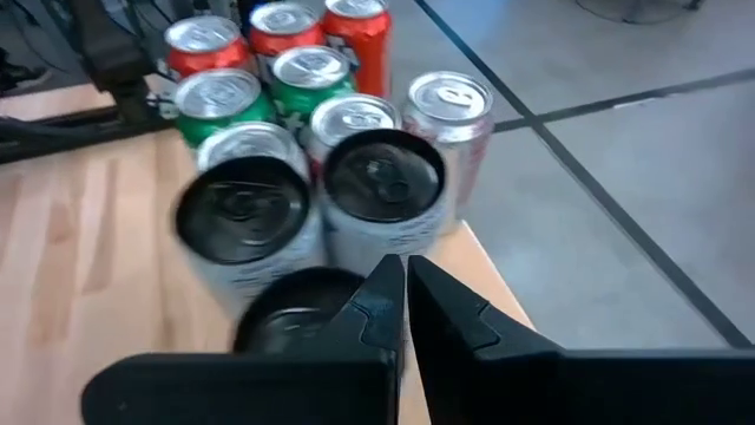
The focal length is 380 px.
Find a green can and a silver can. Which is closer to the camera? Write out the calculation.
Green can: pixel (221, 99), depth: about 24.9 cm
Silver can: pixel (383, 169), depth: about 16.5 cm
Depths: 16.5 < 24.9
Closer to the camera: silver can
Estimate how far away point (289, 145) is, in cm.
22.2
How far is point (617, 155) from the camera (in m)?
1.804
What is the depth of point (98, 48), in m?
0.512
